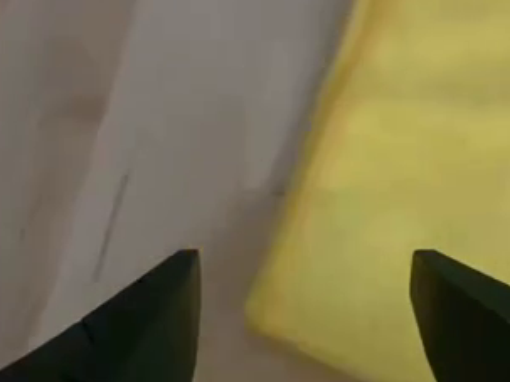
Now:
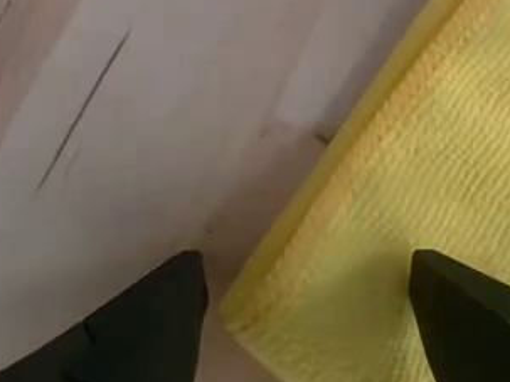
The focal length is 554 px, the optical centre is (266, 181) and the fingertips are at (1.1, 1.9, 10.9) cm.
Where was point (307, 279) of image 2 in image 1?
[300, 281]
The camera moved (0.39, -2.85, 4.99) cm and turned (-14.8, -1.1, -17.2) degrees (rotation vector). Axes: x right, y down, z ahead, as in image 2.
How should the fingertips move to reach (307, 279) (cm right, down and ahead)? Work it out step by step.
Match in image 1: (300, 281)
Lens distortion: small
Corrected for the turn = (300, 281) rotated by (14.8, 1.1, 17.2) degrees = (301, 146)
Parallax in y = 146 − 279 = -133 px
Pixels from centre = 146 − 181 = -35 px
Depth = (focal length × move down − pixels from centre × move ahead) ÷ parallax = (554 × (-2.85) − (-35) × 4.99) ÷ (-133) = (-1578.9 − (-174.65)) ÷ (-133) = -1404.25 ÷ (-133) = 10.6 cm
Right of the camera = (x − centre x) × depth ÷ focal length = (307 − 266) × 10.6 ÷ 554 = 0.8 cm
Down from the camera = (y − centre y) × depth ÷ focal length = (279 − 181) × 10.6 ÷ 554 = 1.9 cm
From the fingertips = (right, down, depth) − fingertips = (0.8, 1.9, 10.6) − (1.1, 1.9, 10.9) = (-0.3, 0.0, -0.3) cm
Would the fingertips close on that exact spot? yes
